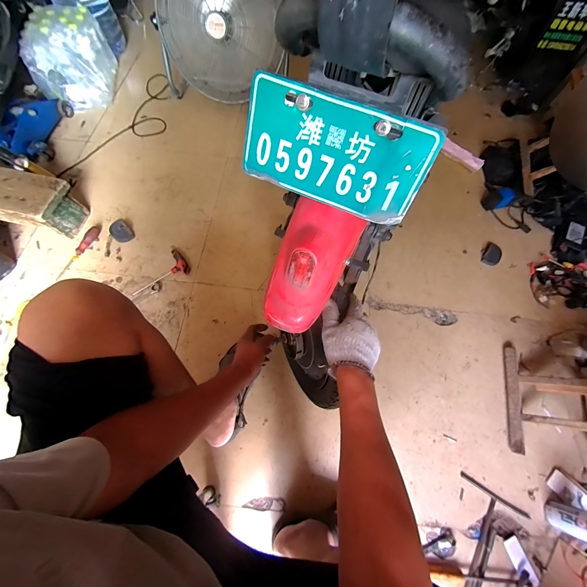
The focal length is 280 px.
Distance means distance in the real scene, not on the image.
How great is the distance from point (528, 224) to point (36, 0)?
240.9 cm

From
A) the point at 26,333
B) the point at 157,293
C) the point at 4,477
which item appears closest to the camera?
the point at 4,477

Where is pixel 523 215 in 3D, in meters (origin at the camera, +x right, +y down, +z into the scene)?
(0.942, -0.319, 1.127)

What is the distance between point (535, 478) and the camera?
767 mm

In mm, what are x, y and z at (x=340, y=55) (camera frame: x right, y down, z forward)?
(33, -165, 191)

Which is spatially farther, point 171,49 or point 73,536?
point 171,49

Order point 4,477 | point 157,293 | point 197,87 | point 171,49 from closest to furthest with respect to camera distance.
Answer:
1. point 4,477
2. point 157,293
3. point 171,49
4. point 197,87

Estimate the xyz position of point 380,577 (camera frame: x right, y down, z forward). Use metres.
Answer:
(0.081, 0.264, 0.256)

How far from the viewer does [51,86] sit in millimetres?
1177

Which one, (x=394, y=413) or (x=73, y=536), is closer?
(x=73, y=536)

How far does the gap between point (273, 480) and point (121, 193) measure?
1.128 m

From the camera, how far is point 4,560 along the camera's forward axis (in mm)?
174

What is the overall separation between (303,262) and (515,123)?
1711 mm

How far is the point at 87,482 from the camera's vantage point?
0.269 metres

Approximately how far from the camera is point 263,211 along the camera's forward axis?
41.03 inches

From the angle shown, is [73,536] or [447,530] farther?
[447,530]

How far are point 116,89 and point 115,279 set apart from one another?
1.082 meters

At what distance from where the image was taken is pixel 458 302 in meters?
0.975

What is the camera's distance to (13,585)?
172mm

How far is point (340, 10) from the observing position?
16.5 cm

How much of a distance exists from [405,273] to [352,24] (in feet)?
2.990

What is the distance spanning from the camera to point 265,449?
2.487ft

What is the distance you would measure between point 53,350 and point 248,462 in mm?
586
